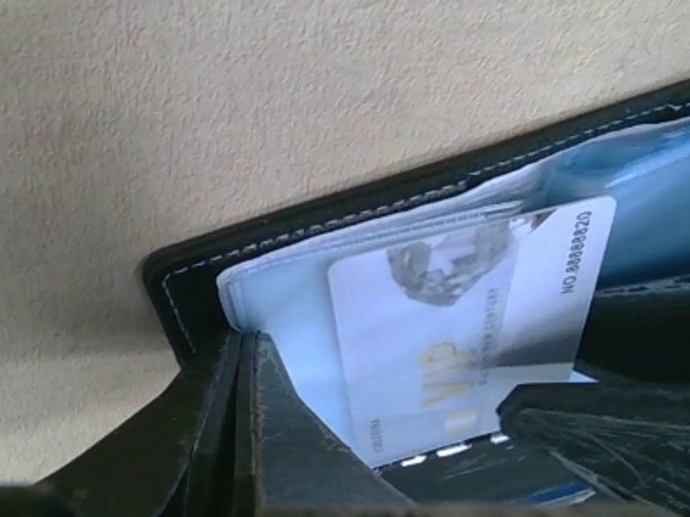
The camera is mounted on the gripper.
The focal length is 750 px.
- 20 centimetres: is the surface at 268,407 farther than that from the camera? Reply YES or NO.
- NO
- please estimate depth for the surface at 325,34
I need it in cm. A rough figure will do. Say it as you would aloud.
- ten centimetres
- Which one is closer up, the surface at 386,435 or the surface at 369,28?
- the surface at 369,28
- What depth does the camera see the surface at 75,334 at (cm)? A rough figure will do. Say it as you would aloud.
- thirteen centimetres
